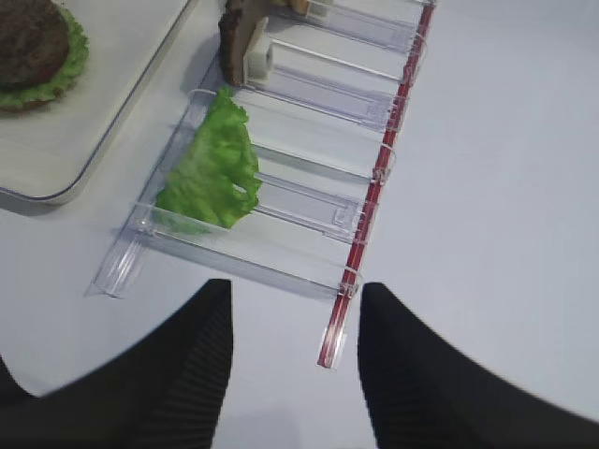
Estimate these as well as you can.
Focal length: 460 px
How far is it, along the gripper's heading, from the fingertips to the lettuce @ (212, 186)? 0.211 meters
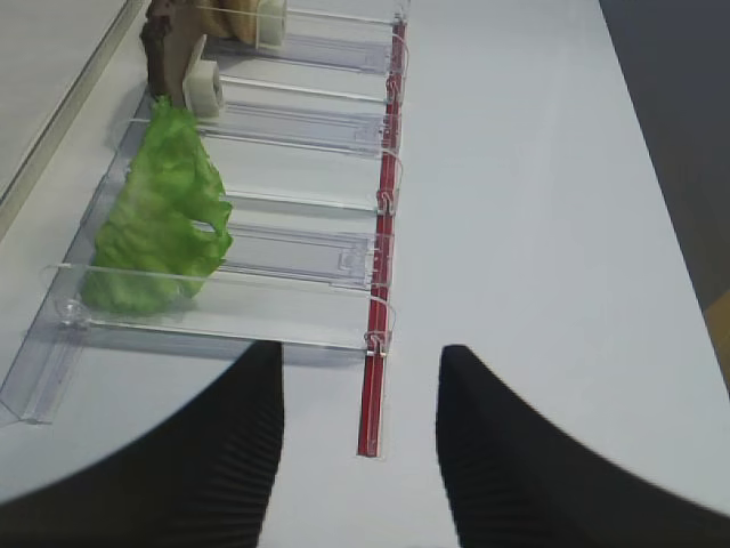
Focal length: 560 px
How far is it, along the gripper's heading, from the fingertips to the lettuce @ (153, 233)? 0.172 meters
